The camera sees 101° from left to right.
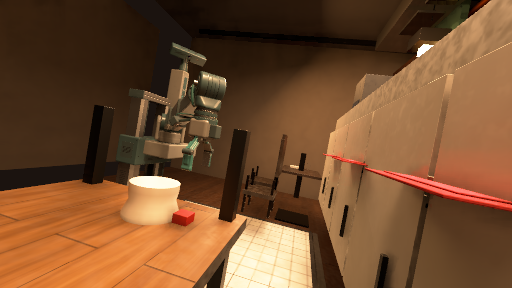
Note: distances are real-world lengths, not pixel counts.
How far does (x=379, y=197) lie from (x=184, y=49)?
4.901 feet

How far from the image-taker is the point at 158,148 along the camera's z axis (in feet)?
4.297

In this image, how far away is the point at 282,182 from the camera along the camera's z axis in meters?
5.052

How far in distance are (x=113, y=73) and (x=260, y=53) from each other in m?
3.368

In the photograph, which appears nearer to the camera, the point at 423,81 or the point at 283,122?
the point at 423,81

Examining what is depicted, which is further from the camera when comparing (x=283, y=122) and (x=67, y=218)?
(x=283, y=122)

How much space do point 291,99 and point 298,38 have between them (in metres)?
1.294

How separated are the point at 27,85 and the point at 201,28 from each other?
3.380 metres

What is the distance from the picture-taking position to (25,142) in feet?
11.272

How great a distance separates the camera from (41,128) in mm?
3610

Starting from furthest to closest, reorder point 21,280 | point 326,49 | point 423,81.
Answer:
point 326,49 > point 423,81 > point 21,280

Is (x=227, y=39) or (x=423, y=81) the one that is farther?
(x=227, y=39)

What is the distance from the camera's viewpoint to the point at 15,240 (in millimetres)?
445

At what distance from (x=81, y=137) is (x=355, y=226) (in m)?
5.182

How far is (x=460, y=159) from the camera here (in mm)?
430

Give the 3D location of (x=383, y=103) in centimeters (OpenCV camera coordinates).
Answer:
(66.8, -21.2, 111.5)

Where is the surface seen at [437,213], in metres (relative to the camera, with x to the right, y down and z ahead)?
(0.399, 0.153, 0.468)

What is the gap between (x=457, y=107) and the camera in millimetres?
466

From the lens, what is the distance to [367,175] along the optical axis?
0.982 m

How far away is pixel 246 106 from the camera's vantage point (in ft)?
17.281

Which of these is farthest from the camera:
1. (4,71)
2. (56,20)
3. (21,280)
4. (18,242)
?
(56,20)

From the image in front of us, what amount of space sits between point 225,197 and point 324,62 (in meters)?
4.926

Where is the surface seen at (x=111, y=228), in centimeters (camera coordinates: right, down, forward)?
(-37.8, 22.1, 55.7)
